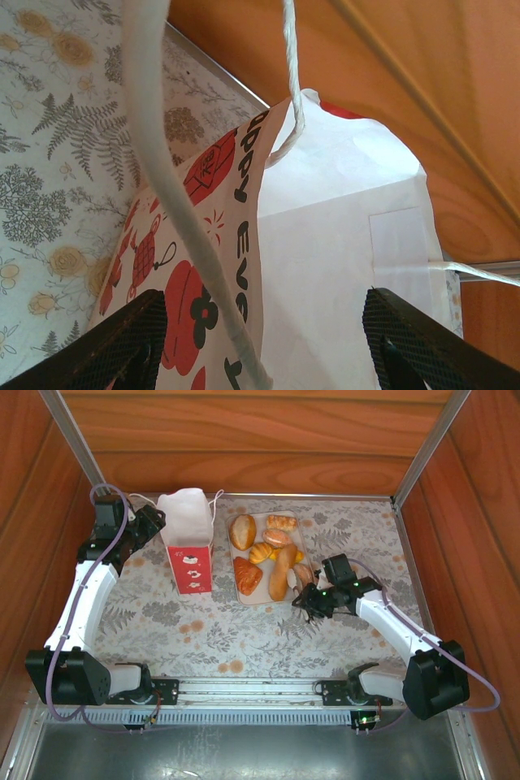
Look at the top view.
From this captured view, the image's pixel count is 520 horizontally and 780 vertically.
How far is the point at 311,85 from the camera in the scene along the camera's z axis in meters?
0.507

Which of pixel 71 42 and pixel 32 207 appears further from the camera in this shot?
pixel 71 42

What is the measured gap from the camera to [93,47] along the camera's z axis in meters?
0.364

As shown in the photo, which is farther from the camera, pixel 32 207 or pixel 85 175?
pixel 85 175

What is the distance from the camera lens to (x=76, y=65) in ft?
1.137

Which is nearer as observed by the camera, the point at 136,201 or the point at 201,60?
the point at 136,201

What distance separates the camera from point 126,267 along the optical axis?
247 mm

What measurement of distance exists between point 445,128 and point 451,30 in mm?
172

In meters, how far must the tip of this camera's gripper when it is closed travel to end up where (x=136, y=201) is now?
0.266

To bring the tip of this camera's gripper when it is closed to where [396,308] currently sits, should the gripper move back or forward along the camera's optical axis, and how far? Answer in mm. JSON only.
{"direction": "back", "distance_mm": 20}

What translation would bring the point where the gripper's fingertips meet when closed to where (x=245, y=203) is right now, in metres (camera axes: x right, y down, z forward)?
(-0.008, -0.029, 0.037)

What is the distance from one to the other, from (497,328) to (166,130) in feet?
2.906

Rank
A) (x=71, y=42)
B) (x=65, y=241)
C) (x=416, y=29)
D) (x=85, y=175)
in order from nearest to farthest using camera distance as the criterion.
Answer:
(x=65, y=241) < (x=85, y=175) < (x=71, y=42) < (x=416, y=29)

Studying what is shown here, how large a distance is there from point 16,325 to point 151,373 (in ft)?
0.841

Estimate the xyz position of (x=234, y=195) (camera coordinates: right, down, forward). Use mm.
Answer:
(-12, 1, 147)

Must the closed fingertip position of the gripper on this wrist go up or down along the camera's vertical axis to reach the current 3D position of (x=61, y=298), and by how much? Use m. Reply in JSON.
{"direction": "down", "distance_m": 0.062}

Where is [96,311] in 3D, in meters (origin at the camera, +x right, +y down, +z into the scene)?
(-0.148, 0.105, 0.284)

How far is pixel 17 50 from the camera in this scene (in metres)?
0.314

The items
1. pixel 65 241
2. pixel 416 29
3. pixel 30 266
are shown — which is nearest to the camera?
pixel 30 266

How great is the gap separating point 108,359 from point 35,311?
275mm

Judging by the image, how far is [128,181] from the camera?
0.352 m

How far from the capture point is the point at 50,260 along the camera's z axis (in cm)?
28.7

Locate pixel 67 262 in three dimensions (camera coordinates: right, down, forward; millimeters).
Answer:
(-182, 64, 296)

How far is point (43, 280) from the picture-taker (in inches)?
11.04

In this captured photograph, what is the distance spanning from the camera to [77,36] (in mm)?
355

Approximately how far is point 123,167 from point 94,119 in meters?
0.060

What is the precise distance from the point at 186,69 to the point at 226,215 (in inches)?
14.01
